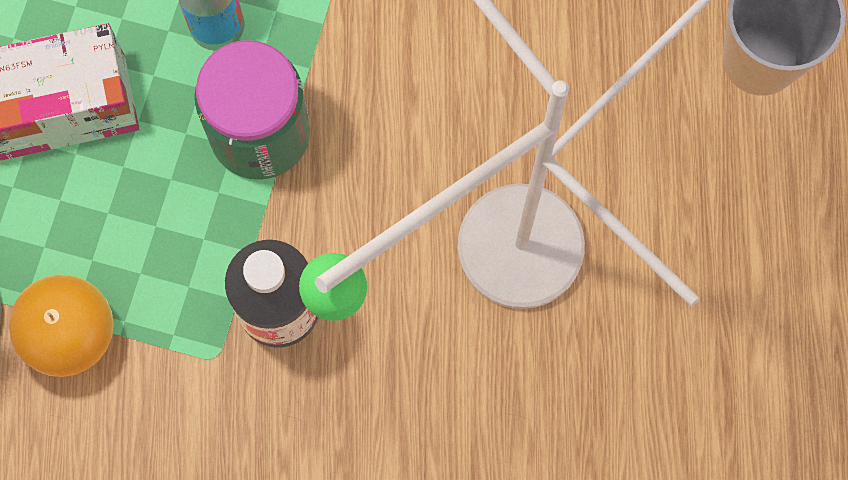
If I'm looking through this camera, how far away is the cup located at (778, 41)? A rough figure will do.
1.2 m.
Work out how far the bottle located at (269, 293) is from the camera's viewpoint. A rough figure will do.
1.3 m.
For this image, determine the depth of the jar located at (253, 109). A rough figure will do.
1.3 m.
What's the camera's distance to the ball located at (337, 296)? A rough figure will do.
1.0 m.
